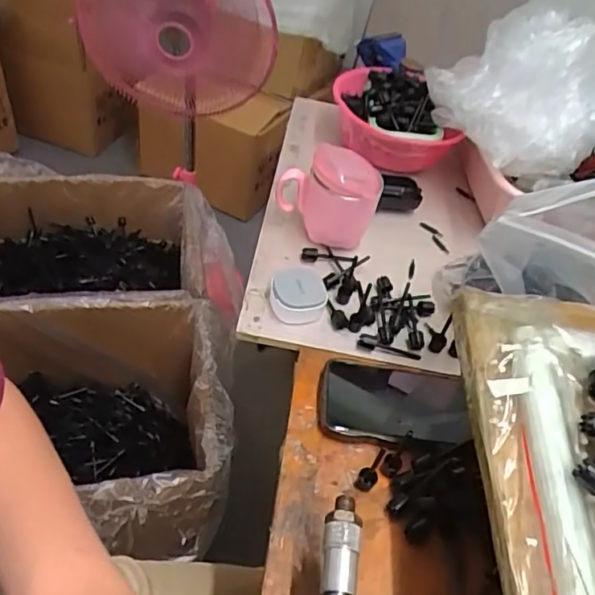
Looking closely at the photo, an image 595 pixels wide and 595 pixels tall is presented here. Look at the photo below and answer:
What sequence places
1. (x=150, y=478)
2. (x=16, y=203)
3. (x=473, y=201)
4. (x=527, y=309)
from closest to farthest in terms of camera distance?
(x=527, y=309), (x=150, y=478), (x=473, y=201), (x=16, y=203)

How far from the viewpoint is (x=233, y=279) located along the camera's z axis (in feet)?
3.862

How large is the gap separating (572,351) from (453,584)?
18.9cm

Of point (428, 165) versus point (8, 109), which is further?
point (8, 109)

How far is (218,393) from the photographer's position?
79.5 cm

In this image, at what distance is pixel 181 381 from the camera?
0.983 m

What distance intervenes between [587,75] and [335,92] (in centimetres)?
30.6

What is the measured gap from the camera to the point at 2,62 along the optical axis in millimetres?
1674

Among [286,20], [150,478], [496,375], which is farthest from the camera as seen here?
[286,20]

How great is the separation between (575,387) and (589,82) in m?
0.391

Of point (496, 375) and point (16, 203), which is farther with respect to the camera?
point (16, 203)

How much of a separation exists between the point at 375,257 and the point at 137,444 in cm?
59.2

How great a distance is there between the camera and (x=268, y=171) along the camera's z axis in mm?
1592

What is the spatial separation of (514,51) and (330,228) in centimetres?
27.3

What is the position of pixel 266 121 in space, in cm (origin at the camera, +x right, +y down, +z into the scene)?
(-8.4, -47.7, 153.3)

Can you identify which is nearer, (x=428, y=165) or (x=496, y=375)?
(x=496, y=375)

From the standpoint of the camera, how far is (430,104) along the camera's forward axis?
0.706 m

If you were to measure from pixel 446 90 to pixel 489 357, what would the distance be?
0.410 metres

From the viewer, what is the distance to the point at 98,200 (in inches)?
44.47

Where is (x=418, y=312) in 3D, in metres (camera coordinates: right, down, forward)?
(0.128, 0.016, 0.599)

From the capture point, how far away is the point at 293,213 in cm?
66.4

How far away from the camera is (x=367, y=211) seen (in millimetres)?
597

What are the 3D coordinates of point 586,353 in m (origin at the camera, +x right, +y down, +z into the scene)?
(0.194, 0.038, 0.380)
